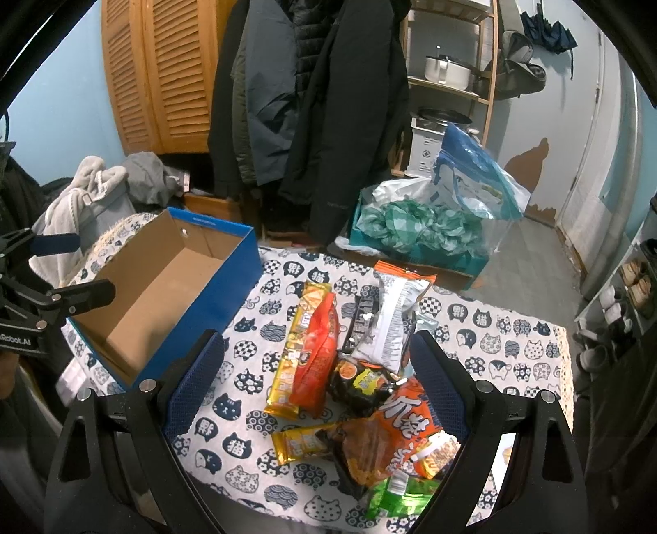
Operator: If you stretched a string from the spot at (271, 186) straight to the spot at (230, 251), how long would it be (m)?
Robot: 0.349
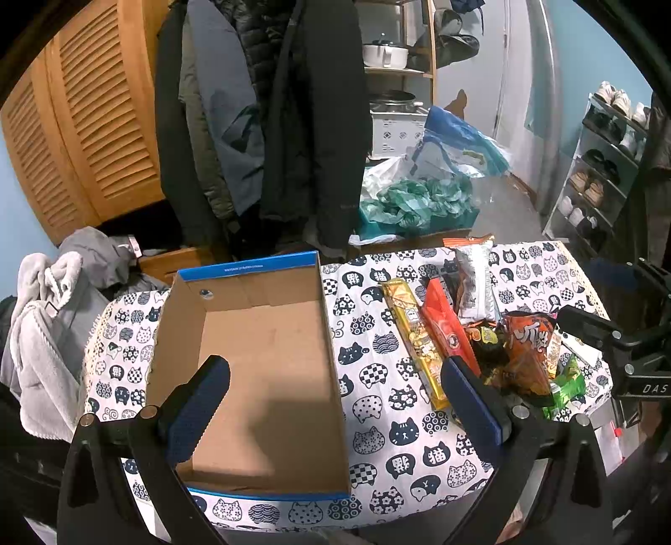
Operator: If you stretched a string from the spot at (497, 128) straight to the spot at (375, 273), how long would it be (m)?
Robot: 1.811
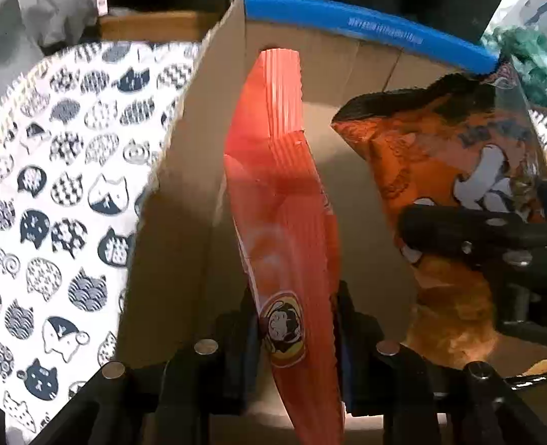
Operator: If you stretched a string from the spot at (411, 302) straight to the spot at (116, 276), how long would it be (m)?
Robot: 0.231
